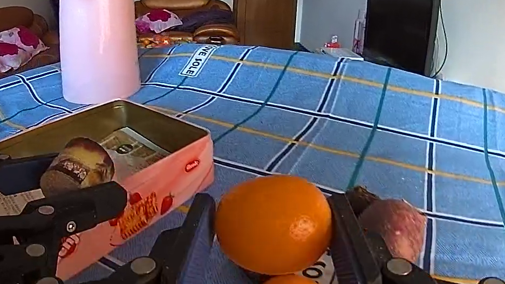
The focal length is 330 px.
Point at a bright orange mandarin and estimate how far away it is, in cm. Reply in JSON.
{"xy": [274, 223], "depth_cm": 9.7}
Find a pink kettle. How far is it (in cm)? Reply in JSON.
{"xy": [97, 4], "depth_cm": 41.3}
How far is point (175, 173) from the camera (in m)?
0.247
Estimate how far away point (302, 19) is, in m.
4.429
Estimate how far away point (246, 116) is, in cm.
43.8
